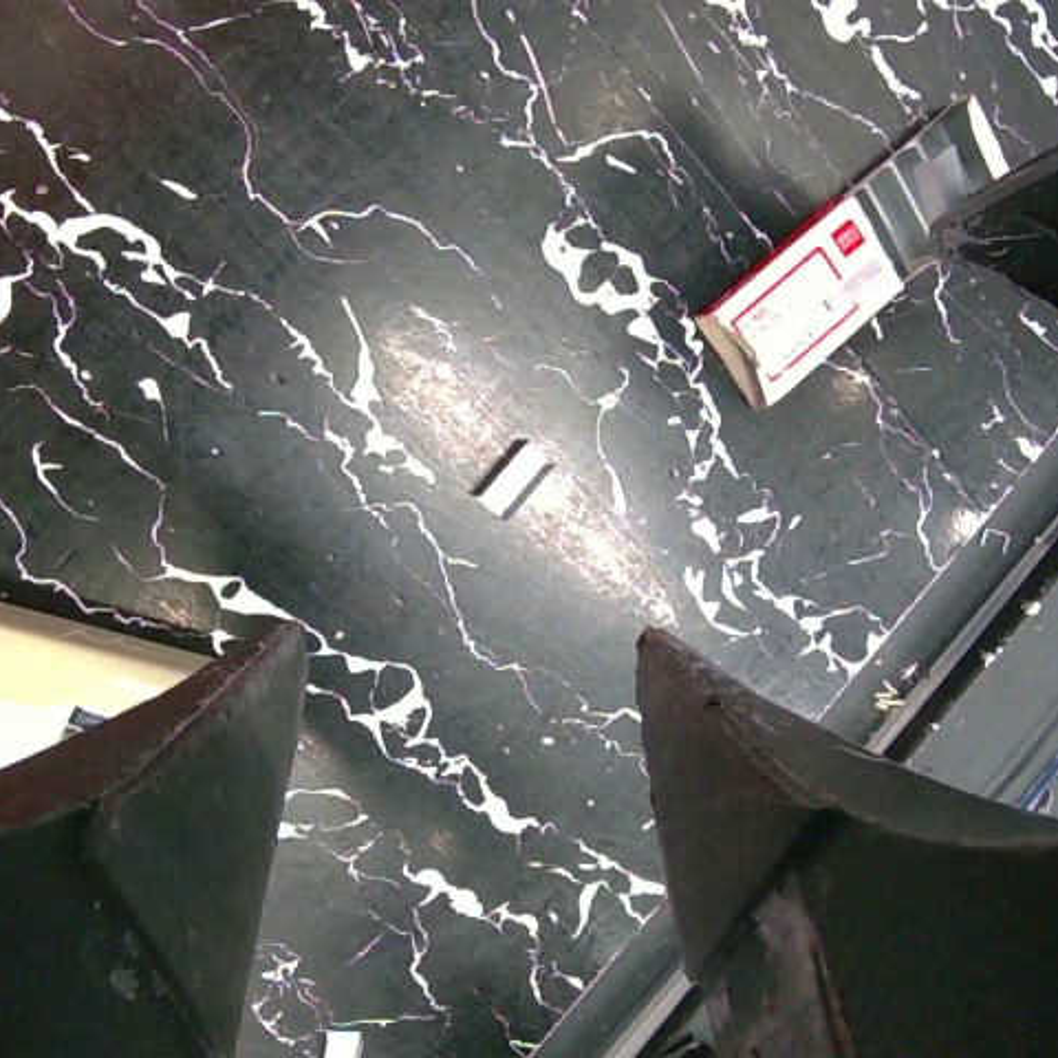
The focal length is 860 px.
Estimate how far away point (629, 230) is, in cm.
28.8
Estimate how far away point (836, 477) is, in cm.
31.9
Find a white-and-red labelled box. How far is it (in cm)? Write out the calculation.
Position in the image: (829, 276)
Edge pixels: (728, 367), (878, 237)
Apparent size = √((878 - 728)² + (367 - 237)²) = 198 px
Physical size ≈ 7.0 cm
Depth = focal length · physical size / apparent size = 860 · 7.0 / 198 = 30.4 cm
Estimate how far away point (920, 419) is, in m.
0.325
